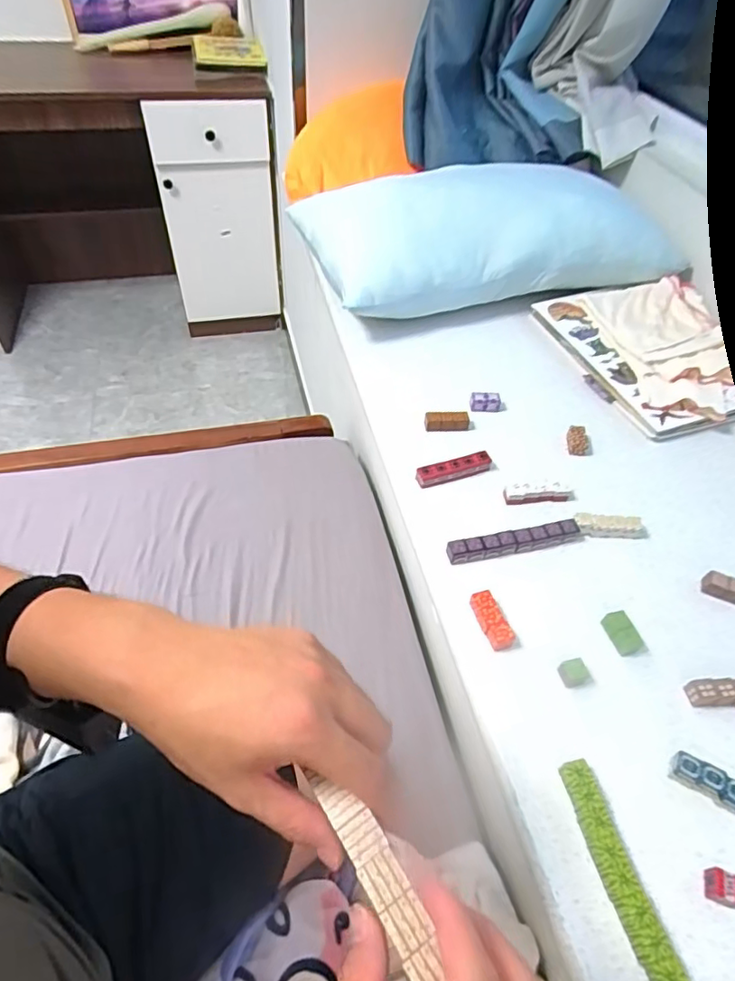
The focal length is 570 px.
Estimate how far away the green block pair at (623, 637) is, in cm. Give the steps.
Edge pixels: (610, 612), (636, 655)
Physical span: about 5.3 cm
Span in the image = sqrt((636 - 610)^2 + (655 - 612)^2) = 50 px
Distance = focal length * physical span / span in the image = 570 * 5.3 / 50 = 60.4 cm
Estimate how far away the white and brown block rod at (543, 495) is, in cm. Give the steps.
Edge pixels: (503, 495), (573, 491)
Physical span: about 9.0 cm
Span in the image = sqrt((573 - 503)^2 + (495 - 491)^2) = 70 px
Distance = focal length * physical span / span in the image = 570 * 9.0 / 70 = 73.3 cm
